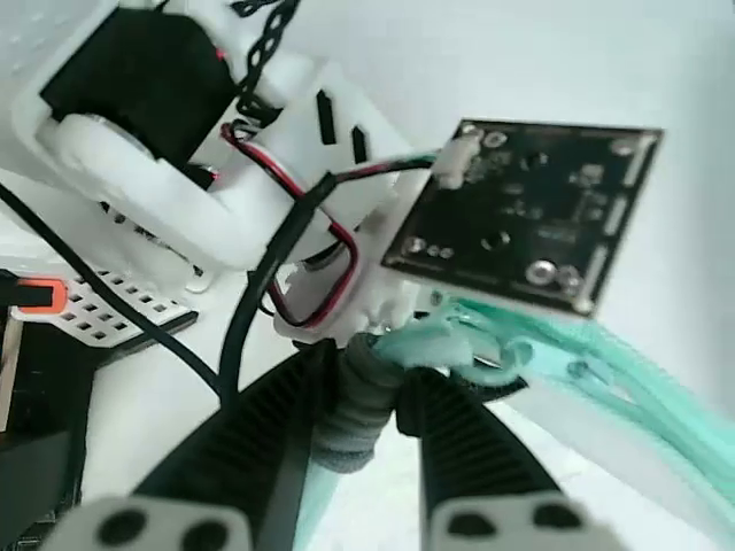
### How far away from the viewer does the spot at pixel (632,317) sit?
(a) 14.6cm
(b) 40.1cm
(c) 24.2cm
b

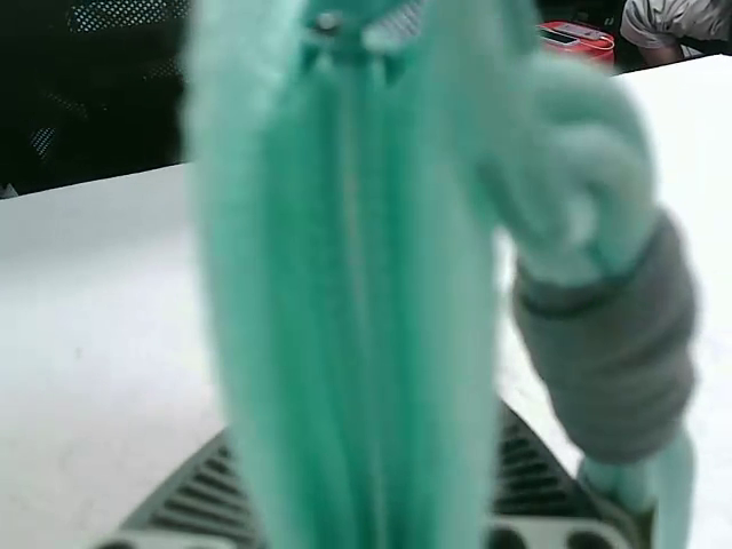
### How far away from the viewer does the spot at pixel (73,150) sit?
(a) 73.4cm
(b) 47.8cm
b

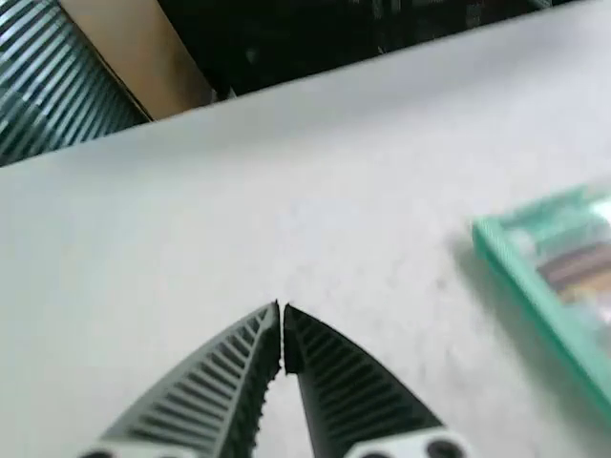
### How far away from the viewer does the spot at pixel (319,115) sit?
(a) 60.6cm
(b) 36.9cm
b

